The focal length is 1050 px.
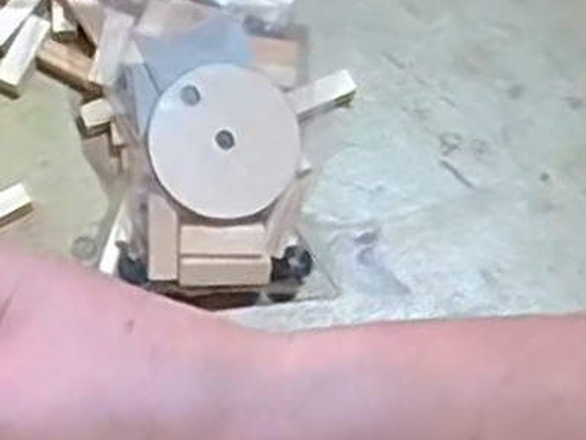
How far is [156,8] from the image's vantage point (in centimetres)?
32.4

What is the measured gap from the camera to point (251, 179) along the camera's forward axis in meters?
0.294

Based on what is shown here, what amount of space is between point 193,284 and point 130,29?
0.084m

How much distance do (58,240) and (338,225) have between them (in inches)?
3.37

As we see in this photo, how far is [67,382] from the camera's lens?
0.741ft

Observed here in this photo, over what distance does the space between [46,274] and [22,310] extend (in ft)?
0.037

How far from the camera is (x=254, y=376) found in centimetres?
23.8

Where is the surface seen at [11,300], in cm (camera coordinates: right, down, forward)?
(-6.5, 1.8, 24.0)

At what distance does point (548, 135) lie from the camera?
0.343 meters

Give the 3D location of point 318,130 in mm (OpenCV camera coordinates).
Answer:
(8, -28, 333)

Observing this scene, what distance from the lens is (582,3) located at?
14.13 inches

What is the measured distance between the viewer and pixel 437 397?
0.814ft

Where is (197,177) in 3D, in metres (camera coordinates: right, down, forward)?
(-0.026, -0.012, 0.287)

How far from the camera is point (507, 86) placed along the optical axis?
1.138ft

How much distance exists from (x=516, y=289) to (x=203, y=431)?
0.133 metres

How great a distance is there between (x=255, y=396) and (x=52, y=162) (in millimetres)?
124

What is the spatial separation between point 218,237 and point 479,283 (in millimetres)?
85

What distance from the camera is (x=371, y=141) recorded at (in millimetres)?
337
